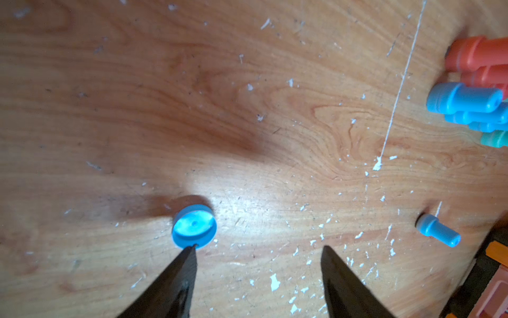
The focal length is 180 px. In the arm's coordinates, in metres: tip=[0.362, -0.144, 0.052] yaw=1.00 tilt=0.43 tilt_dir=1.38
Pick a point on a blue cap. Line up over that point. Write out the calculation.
Blue cap: at (194, 226)
Where the gripper would land: (237, 215)
Gap right in the image ≈ -0.029 m
Gap up in the image ≈ 0.001 m
Image right, in the arm's axes = (cos(yaw), sin(yaw)) = (cos(1.00), sin(1.00)) = (0.540, 0.841)
Image up, in the arm's axes = (-sin(yaw), cos(yaw)) = (-0.841, 0.540)
Move = gap right × image right + gap up × image up = -0.029 × (0.540, 0.841) + 0.001 × (-0.841, 0.540) = (-0.017, -0.024) m
New position = tip + move = (0.362, -0.144) + (-0.017, -0.024) = (0.345, -0.168) m
Distance to move = √((-0.017)² + (-0.024)²) = 0.029 m
Lined up to begin with (within 0.02 m)? 0.029 ≥ 0.02, so no
